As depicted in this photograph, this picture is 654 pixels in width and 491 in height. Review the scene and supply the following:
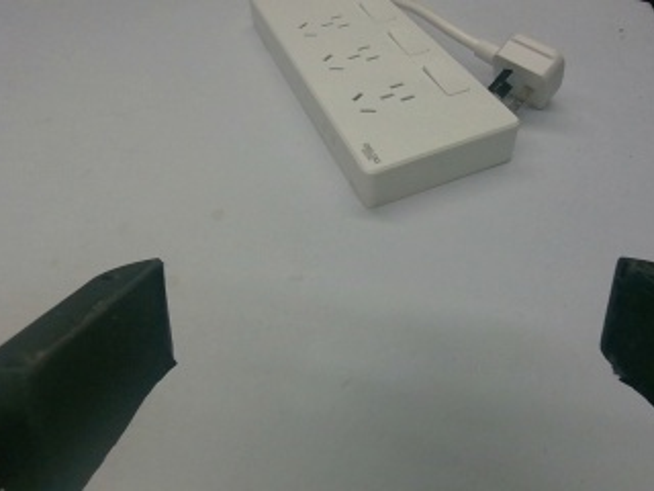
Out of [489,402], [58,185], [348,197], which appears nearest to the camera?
[489,402]

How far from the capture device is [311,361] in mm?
177

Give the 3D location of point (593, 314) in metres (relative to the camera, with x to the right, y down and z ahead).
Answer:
(0.110, 0.028, 0.178)

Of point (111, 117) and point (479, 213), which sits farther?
point (111, 117)

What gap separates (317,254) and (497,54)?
0.510 feet

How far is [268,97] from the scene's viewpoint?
0.29 meters

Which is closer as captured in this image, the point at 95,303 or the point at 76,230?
the point at 95,303

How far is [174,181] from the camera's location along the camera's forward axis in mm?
246

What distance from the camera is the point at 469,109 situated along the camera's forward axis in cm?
22.6

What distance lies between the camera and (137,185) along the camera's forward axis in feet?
0.81

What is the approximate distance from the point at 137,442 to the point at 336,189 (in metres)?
0.14

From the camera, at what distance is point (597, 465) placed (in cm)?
14.5

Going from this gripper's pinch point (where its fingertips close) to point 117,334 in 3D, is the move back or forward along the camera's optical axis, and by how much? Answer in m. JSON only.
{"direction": "back", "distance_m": 0.039}

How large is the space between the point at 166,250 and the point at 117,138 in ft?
0.33

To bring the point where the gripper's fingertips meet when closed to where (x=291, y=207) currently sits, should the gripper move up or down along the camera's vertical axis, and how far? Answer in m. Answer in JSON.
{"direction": "up", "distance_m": 0.026}

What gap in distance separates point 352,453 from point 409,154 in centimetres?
13.1

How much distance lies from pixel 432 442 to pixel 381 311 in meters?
0.05

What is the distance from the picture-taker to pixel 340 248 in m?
0.21

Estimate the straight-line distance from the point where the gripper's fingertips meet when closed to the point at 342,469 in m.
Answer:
0.08

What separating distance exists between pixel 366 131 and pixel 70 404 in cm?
18.6

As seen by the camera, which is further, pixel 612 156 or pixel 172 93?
pixel 172 93

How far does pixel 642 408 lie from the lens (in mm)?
155

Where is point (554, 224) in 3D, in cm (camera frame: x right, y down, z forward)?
(10.9, -1.0, 20.8)

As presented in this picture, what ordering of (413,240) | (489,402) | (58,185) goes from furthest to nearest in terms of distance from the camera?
(58,185) → (413,240) → (489,402)

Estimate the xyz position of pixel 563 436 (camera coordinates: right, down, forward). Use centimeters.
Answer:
(8.2, 6.7, 15.1)

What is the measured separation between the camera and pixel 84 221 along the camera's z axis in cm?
23.3

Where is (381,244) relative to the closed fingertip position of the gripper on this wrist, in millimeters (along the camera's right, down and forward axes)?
(13, -7, 97)
